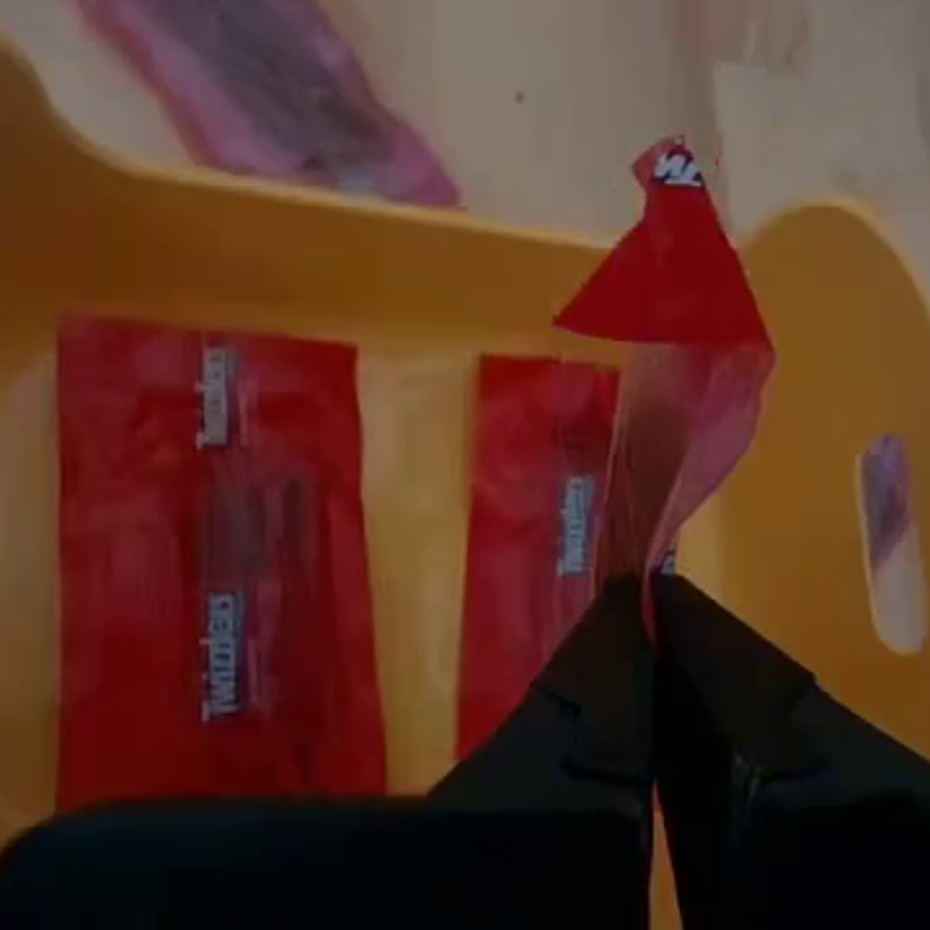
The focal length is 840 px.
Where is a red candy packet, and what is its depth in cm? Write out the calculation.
Position in the image: (220, 670)
Edge pixels: (63, 564), (365, 564)
Apparent size = 365 - 63 = 302 px
Real size ≈ 6.1 cm
Depth = focal length · real size / apparent size = 840 · 6.1 / 302 = 17.0 cm
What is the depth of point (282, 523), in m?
0.185
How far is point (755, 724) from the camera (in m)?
0.067
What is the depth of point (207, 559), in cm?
17.5
